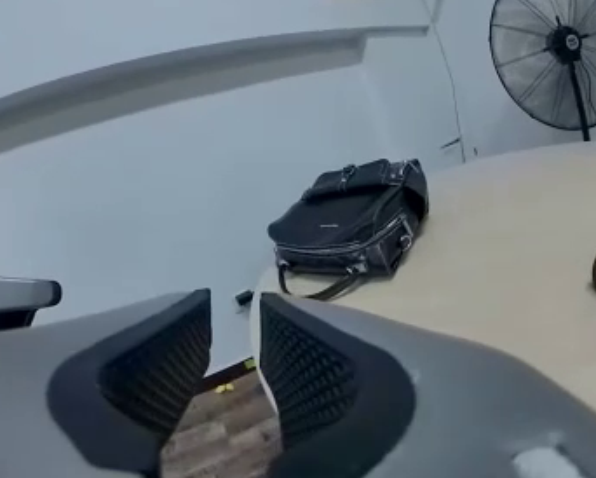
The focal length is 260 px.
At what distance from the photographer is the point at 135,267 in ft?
2.989

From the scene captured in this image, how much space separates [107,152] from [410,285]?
1.006 m

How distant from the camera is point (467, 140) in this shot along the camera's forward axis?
151.9 centimetres

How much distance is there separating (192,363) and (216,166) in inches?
39.14

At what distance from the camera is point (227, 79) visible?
36.98 inches

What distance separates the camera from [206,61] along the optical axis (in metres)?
0.878

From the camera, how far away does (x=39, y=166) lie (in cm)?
64.6

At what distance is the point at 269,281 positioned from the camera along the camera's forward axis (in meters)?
0.541

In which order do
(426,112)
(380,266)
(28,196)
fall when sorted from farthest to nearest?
(426,112) → (28,196) → (380,266)

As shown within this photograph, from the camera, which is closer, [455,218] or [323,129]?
[455,218]

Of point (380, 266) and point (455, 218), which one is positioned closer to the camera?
point (380, 266)

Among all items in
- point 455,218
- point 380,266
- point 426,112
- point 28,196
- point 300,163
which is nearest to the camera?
point 380,266

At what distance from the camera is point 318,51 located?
1.131 meters

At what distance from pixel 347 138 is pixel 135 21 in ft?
3.657

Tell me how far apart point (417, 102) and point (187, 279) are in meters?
1.559

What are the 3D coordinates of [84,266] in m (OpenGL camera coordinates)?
(-0.783, -0.148, -0.810)

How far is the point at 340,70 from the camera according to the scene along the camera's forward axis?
3.992ft

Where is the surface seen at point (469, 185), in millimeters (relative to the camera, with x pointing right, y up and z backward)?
(449, 114, -646)

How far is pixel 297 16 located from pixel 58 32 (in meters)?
1.005

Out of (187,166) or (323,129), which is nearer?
(187,166)

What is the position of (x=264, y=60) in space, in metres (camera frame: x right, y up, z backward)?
(-0.126, 0.798, -1.002)

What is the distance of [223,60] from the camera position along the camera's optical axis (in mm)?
912

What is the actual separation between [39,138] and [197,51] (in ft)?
2.343
